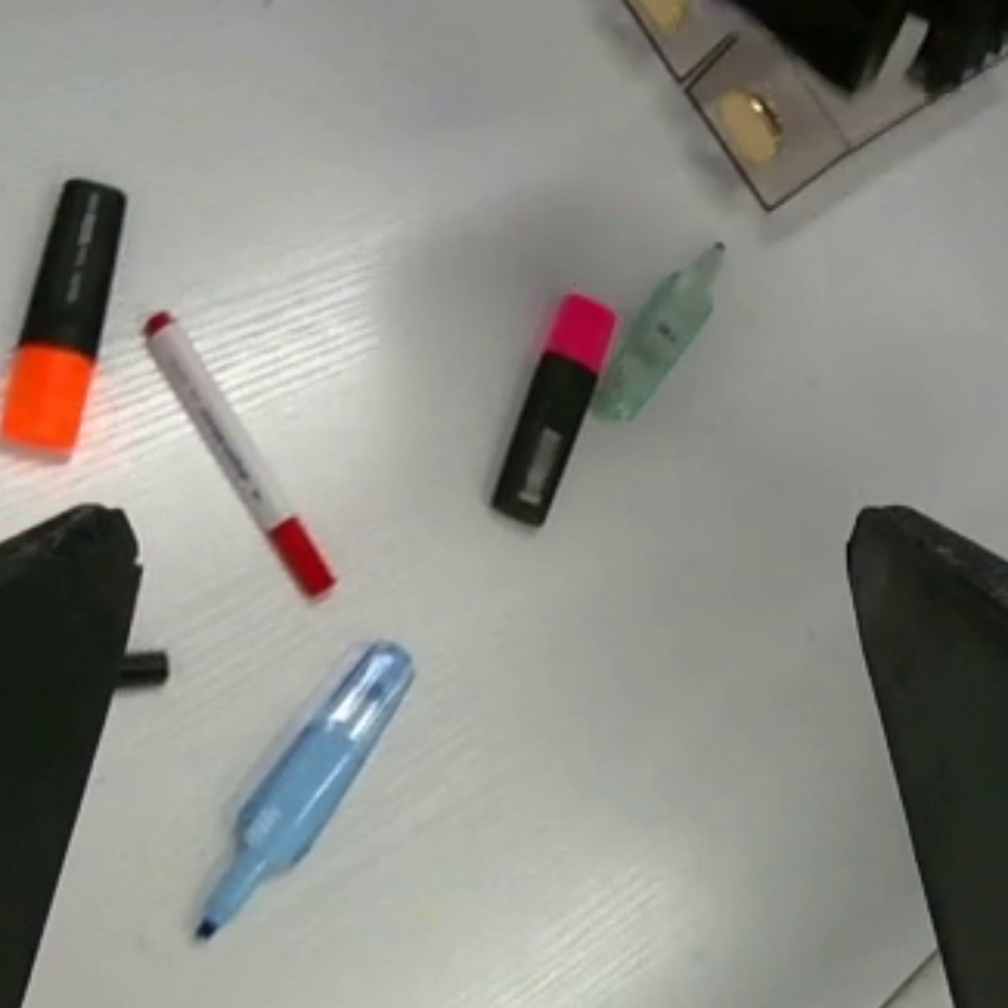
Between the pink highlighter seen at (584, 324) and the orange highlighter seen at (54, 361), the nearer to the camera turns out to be the orange highlighter.
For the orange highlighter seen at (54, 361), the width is 1.0in.
